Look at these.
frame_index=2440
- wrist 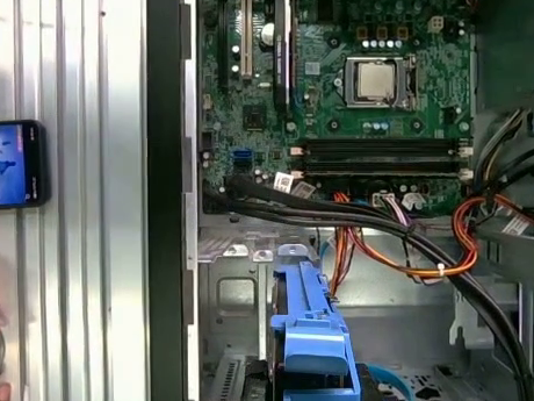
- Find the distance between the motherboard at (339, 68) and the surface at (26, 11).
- 298mm
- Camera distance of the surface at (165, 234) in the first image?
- 259mm
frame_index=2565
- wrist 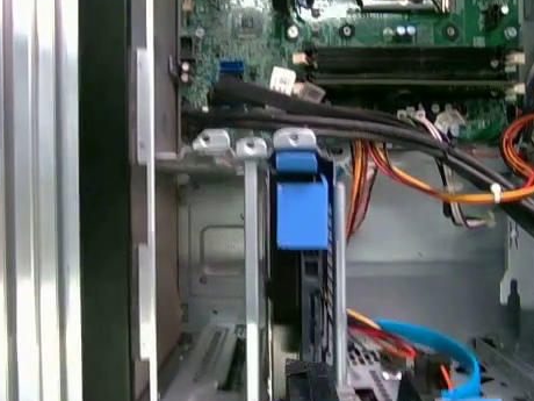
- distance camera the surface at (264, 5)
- 327mm
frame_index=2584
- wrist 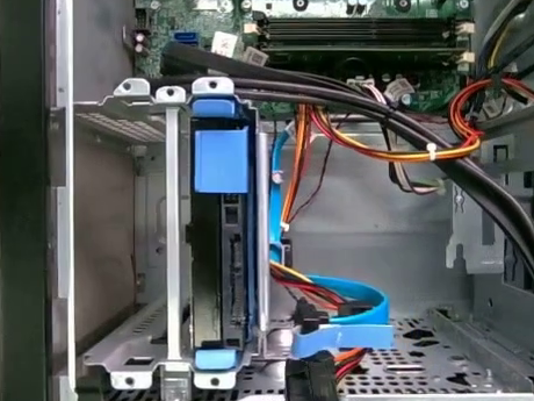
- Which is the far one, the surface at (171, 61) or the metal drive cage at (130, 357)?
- the surface at (171, 61)
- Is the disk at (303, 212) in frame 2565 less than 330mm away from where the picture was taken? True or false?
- true
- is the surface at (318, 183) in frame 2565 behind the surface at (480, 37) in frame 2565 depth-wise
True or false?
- false
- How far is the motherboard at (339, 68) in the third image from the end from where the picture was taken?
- 411mm
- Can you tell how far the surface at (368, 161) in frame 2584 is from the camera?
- 348mm
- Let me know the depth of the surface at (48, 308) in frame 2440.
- 438mm
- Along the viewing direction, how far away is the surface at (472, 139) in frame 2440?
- 419mm
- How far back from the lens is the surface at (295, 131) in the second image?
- 188mm
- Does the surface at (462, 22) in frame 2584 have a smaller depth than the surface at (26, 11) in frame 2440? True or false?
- true
